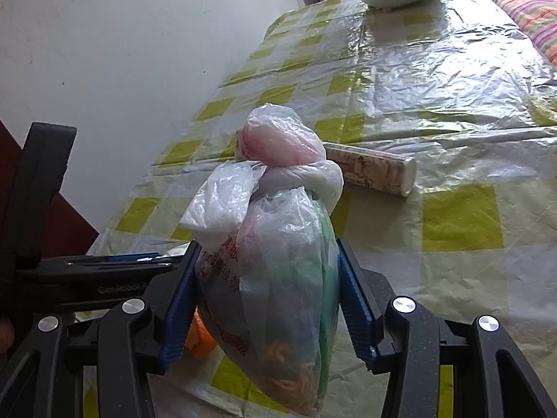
Looking at the plastic bag at (266, 270), how wide is it?
[A] 1.9 inches [B] 3.4 inches
[A]
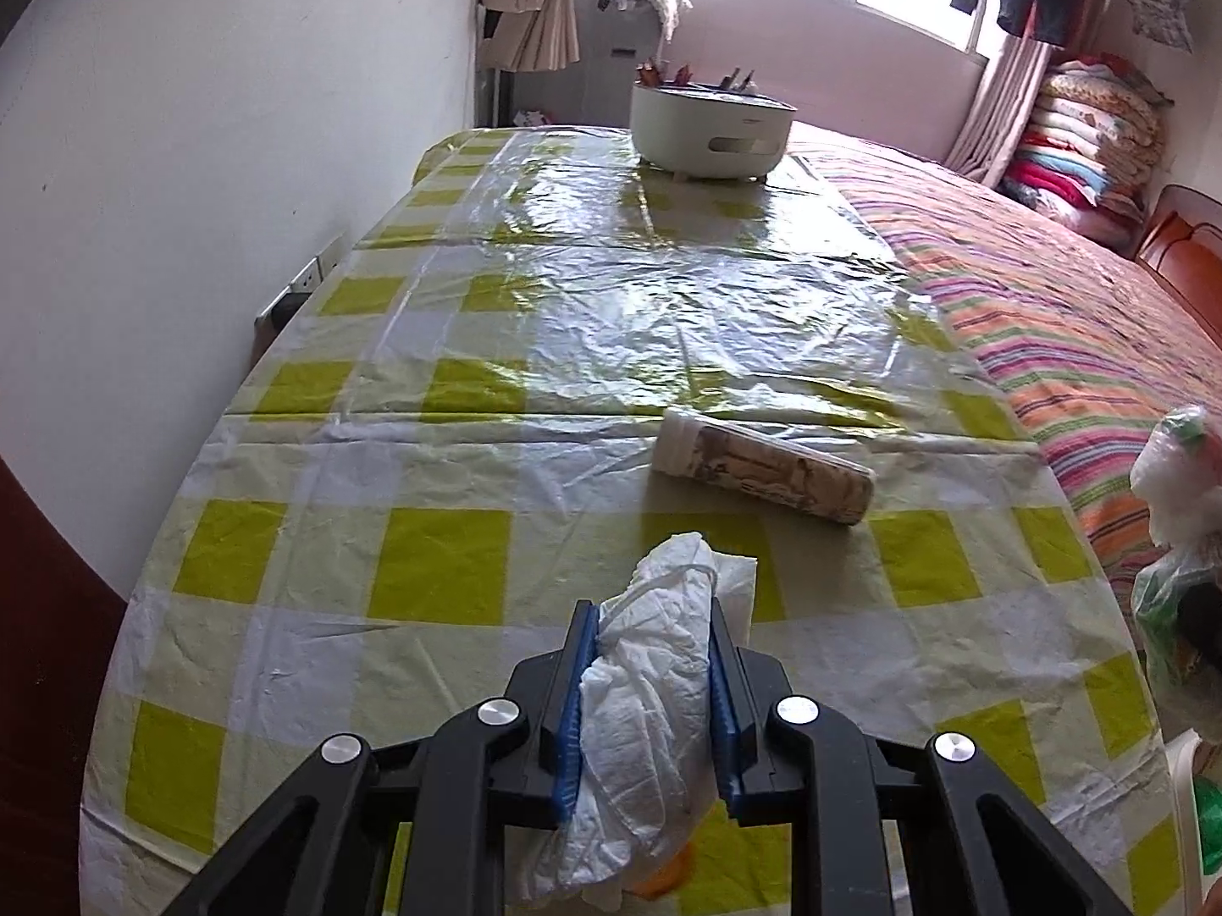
Looking at the beige-labelled bottle at (696, 447), how wide is it?
1.1 inches
